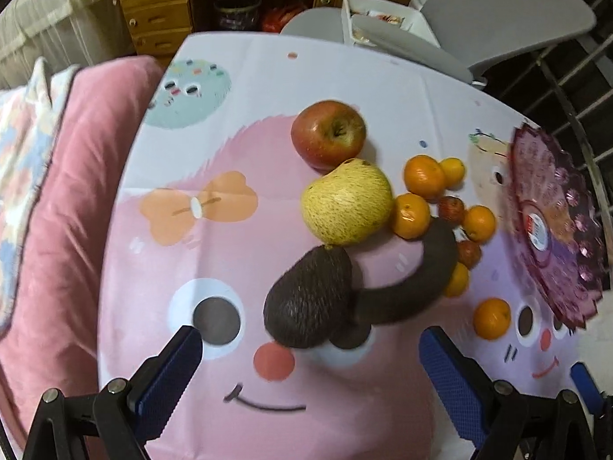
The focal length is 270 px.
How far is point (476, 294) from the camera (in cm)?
25.5
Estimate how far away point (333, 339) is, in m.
0.224
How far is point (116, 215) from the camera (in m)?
0.214
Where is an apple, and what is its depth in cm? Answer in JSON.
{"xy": [328, 133], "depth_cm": 20.6}
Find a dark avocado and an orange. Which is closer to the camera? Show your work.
Dark avocado: at (308, 303), depth ≈ 17.7 cm
Orange: at (491, 317), depth ≈ 22.2 cm
Compare the depths: 17.7 < 22.2
Closer to the camera: dark avocado
